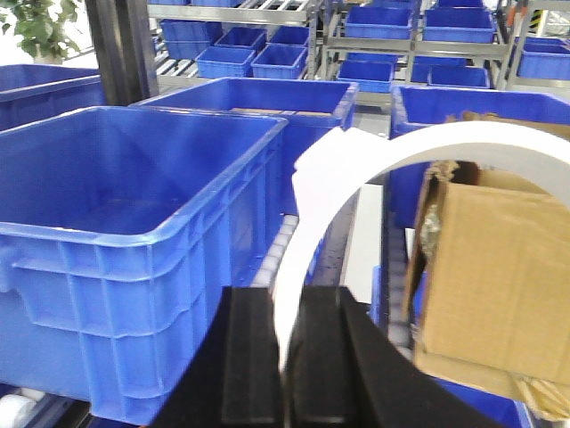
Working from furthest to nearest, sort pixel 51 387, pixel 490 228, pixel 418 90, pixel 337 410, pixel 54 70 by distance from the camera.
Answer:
pixel 54 70, pixel 418 90, pixel 51 387, pixel 490 228, pixel 337 410

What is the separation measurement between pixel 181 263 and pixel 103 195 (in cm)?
45.3

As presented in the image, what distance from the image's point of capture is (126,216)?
2.311 ft

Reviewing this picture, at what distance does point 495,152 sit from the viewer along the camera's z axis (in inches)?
4.32

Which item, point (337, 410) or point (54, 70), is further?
point (54, 70)

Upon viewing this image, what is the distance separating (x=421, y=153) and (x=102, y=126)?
67.7 cm

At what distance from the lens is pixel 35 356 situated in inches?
14.08

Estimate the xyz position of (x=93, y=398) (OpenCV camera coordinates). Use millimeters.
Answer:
(-148, 157, 350)

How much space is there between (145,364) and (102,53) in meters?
0.80

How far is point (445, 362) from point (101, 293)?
302 mm

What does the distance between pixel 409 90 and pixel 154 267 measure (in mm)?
888

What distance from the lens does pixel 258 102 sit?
42.95 inches

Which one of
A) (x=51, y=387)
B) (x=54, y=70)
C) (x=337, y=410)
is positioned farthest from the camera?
(x=54, y=70)

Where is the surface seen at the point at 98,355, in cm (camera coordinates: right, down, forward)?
(-13.9, 12.0, 33.8)

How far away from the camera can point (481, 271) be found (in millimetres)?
356

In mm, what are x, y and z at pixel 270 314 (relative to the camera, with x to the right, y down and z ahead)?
(-3, 26, 100)

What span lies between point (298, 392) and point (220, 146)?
24.29 inches

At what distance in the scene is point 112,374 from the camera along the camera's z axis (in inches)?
13.51

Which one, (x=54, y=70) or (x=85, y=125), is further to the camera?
(x=54, y=70)

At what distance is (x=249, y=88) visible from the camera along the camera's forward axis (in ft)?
3.55

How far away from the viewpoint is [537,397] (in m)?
0.38

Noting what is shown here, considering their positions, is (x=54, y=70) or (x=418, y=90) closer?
(x=418, y=90)

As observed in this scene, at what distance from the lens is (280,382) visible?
0.08 m
